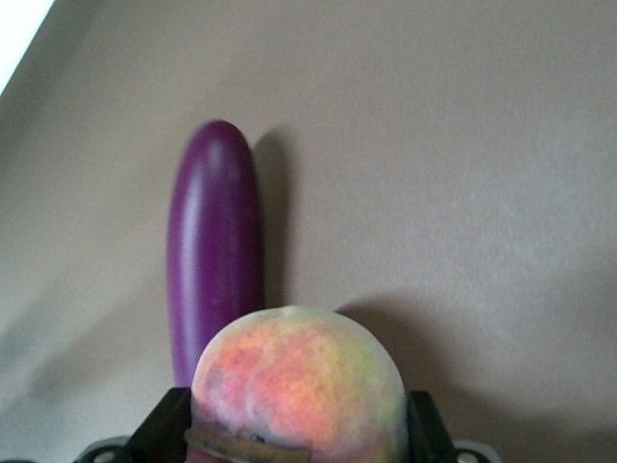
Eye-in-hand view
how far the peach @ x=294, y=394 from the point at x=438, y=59 Approx. 13.5 cm
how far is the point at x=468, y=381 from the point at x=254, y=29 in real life Approx. 19.7 cm
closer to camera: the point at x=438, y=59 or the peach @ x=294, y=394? The peach @ x=294, y=394
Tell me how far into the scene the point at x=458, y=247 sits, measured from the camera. Approx. 16.4 cm
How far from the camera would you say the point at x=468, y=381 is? Approx. 15.9 cm
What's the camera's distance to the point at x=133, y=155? Approx. 29.6 cm
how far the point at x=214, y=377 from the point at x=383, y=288 Approx. 7.6 cm
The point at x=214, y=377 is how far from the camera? Approx. 14.1 cm
